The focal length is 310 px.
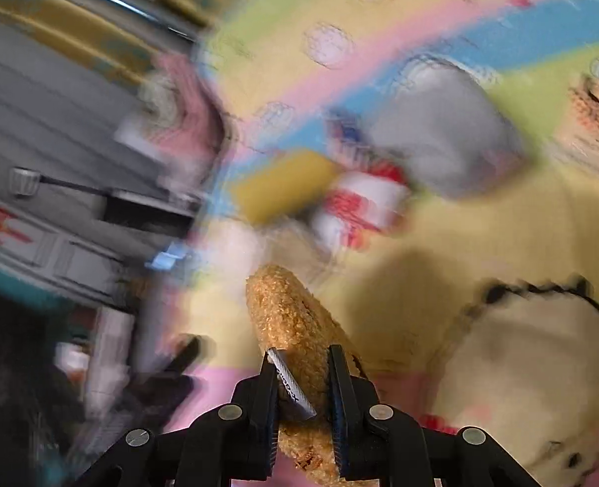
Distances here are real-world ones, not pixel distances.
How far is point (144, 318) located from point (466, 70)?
7.692 ft

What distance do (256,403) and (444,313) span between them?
5.50 inches

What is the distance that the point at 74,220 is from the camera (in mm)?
1728

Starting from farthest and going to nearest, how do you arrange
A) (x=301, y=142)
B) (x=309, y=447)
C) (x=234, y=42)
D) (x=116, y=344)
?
(x=116, y=344) → (x=234, y=42) → (x=301, y=142) → (x=309, y=447)

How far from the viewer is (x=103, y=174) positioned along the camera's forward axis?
4.559 feet

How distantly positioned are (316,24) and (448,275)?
47.8 cm

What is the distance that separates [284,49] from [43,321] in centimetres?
228.7

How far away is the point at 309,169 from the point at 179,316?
32.9 cm

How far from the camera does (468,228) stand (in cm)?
18.4

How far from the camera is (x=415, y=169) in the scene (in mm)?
196

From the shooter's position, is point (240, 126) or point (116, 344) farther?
point (116, 344)

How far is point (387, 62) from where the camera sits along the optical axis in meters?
0.343

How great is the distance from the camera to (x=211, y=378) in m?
0.331

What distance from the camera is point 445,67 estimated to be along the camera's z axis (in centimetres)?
25.8

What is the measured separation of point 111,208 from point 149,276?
1175 mm

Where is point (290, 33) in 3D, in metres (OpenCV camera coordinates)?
(-0.018, -0.383, 0.462)

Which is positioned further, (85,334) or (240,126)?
(85,334)

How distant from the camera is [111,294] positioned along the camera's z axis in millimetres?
2027

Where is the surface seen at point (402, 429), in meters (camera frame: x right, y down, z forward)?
(0.026, 0.046, 0.063)

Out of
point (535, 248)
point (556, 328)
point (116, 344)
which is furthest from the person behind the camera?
point (116, 344)

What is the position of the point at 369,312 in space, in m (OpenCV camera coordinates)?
(0.052, 0.051, 0.218)

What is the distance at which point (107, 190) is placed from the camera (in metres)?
1.163

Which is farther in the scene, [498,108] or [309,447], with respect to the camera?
[498,108]
